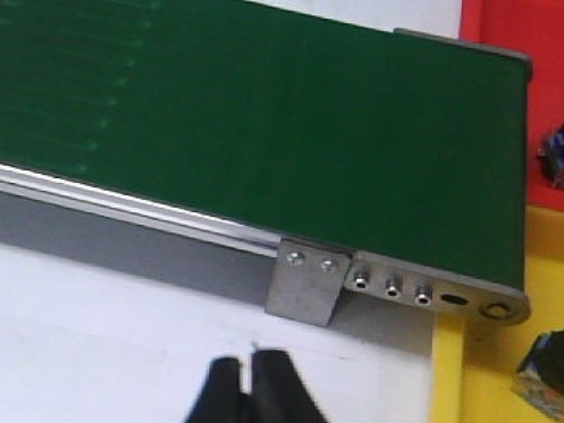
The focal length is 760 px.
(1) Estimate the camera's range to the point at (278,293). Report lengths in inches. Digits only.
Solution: 14.9
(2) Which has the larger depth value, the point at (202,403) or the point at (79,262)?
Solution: point at (79,262)
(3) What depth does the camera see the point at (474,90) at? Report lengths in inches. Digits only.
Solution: 16.1
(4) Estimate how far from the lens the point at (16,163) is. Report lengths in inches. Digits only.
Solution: 13.6
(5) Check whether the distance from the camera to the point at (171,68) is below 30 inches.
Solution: Yep
